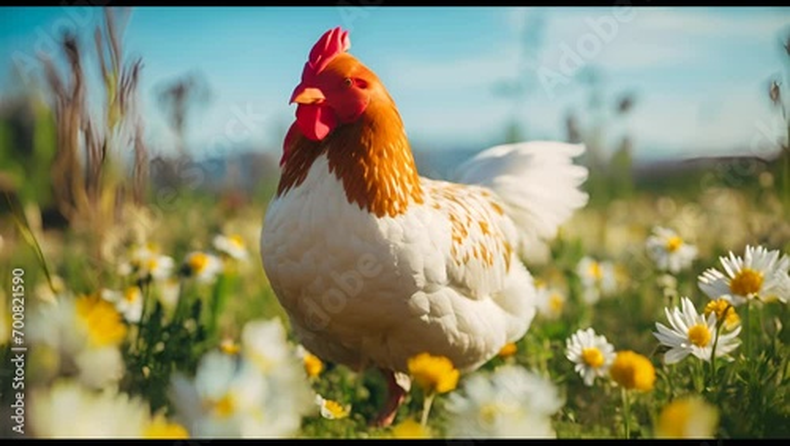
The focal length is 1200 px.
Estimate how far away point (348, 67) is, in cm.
107.5
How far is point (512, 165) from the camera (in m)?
1.353
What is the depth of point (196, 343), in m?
1.264
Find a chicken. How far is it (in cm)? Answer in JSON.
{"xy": [403, 231], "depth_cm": 105.4}
